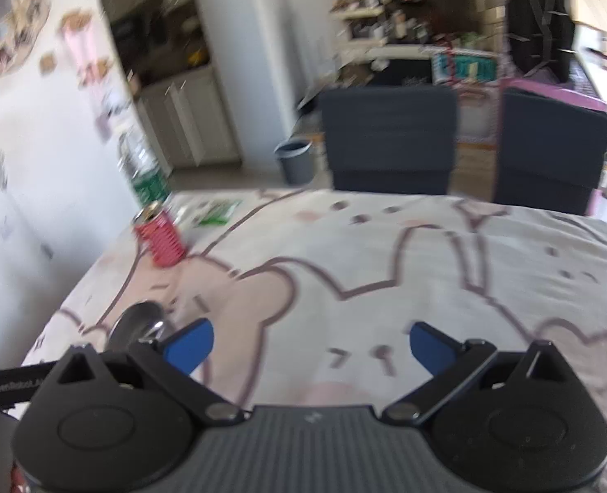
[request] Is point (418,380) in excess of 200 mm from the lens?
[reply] yes
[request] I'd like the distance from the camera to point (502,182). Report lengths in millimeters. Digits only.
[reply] 834
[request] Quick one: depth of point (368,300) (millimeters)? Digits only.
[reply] 376
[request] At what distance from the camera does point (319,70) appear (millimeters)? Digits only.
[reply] 2172
